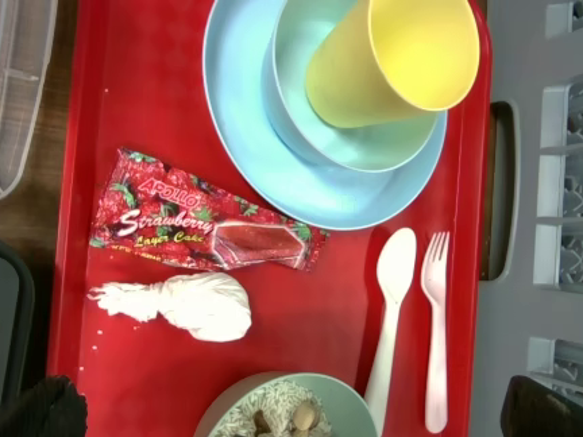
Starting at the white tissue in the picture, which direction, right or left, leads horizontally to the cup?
Right
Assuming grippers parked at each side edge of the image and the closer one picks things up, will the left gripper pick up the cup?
No
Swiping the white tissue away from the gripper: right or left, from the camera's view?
Left
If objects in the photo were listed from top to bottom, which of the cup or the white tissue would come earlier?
The cup
